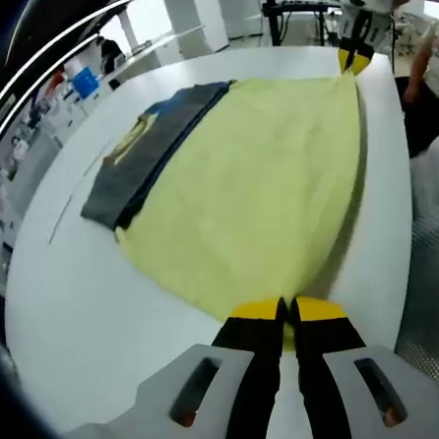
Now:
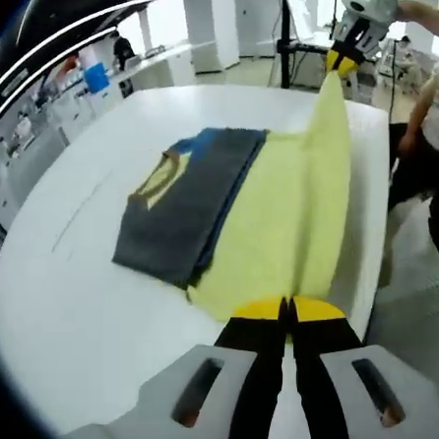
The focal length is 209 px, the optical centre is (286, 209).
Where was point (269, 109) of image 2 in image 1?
[261, 61]
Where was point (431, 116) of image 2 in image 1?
[432, 66]
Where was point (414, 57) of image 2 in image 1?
[407, 19]
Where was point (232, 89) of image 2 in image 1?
[221, 54]
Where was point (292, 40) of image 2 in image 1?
[277, 2]
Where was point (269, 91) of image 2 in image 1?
[259, 48]
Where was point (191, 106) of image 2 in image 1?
[180, 76]
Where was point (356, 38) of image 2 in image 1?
moved
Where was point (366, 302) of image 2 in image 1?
[403, 235]
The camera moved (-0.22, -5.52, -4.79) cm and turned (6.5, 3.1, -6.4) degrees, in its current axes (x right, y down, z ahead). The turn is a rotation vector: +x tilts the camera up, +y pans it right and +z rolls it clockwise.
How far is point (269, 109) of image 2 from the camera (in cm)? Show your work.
Match in image 1: (261, 61)
Lens distortion: too large to triangulate
Depth by eye: about 48.6 cm
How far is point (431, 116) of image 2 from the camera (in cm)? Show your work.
Match in image 1: (432, 66)
Lens distortion: too large to triangulate
Depth by eye: about 76.5 cm
